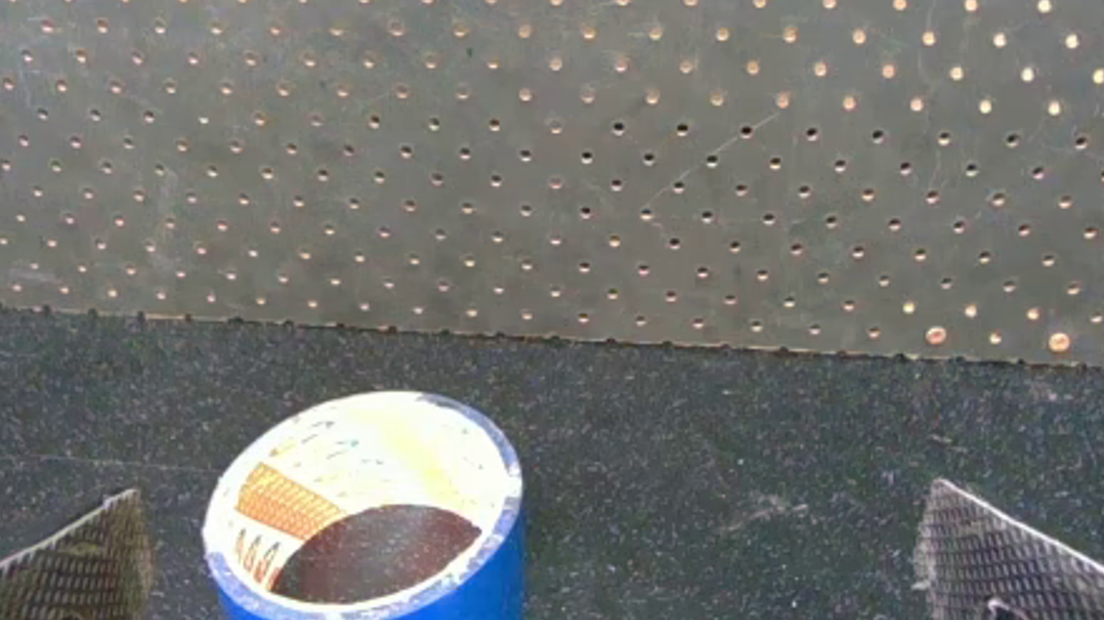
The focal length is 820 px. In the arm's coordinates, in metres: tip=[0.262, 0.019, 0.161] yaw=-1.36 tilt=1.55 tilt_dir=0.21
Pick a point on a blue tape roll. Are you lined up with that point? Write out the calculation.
Blue tape roll: at (372, 538)
Spot straight below the gripper: below the picture
Gap right in the picture ≈ -0.061 m
Gap up in the picture ≈ 0.123 m
Picture right, in the arm's axes = (cos(yaw), sin(yaw)) = (cos(-1.36), sin(-1.36)) = (0.209, -0.978)
Picture up, in the arm's axes = (-sin(yaw), cos(yaw)) = (0.978, 0.209)
Move = gap right × picture right + gap up × picture up = -0.061 × (0.209, -0.978) + 0.123 × (0.978, 0.209) = (0.108, 0.085) m
Goal = tip + move = (0.262, 0.019) + (0.108, 0.085) = (0.370, 0.104) m
Distance to move = √(0.108² + 0.085²) = 0.137 m
Lined up (within 0.02 m)? 0.137 ≥ 0.02, so no
